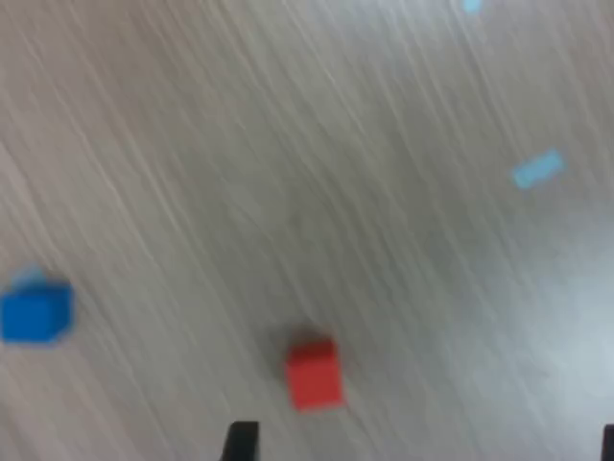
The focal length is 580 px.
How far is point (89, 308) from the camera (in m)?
0.311
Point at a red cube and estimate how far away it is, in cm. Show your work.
Position in the image: (314, 372)
Edges: (307, 339), (318, 408)
Size in the image = sqrt((318 - 307)^2 + (408 - 339)^2) = 70 px
Actual size: about 3.7 cm
Distance = focal length * actual size / size in the image = 580 * 3.7 / 70 = 30.7 cm
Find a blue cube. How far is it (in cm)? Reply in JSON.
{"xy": [35, 310], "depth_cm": 28.5}
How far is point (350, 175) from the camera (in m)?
0.293
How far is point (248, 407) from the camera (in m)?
0.319
